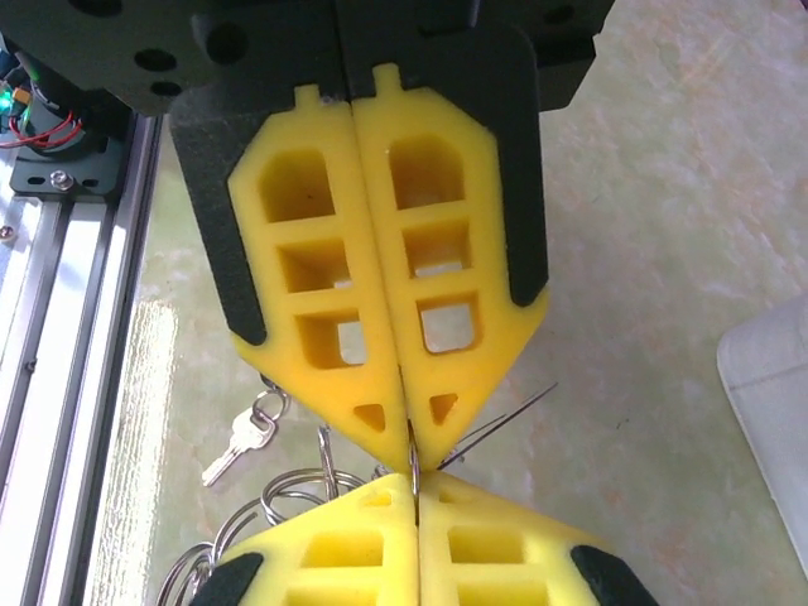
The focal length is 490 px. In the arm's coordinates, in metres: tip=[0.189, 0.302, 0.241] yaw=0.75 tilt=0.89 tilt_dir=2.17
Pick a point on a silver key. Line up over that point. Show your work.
Silver key: at (250, 436)
Going straight down, the gripper lands at: (350, 526)
Error right in the picture ≈ -0.064 m
Error up in the picture ≈ 0.052 m
Picture right, in the arm's axes = (cos(yaw), sin(yaw)) = (cos(0.75), sin(0.75)) = (0.732, 0.682)
Picture up, in the arm's axes = (-sin(yaw), cos(yaw)) = (-0.682, 0.732)
Move = error right * picture right + error up * picture up = -0.064 * (0.732, 0.682) + 0.052 * (-0.682, 0.732) = (-0.082, -0.006) m
Goal = tip + move = (0.189, 0.302) + (-0.082, -0.006) = (0.107, 0.296) m
Distance to move = sqrt((-0.082)^2 + (-0.006)^2) = 0.082 m
Lined up to begin with (within 0.02 m)? 0.082 >= 0.02, so no
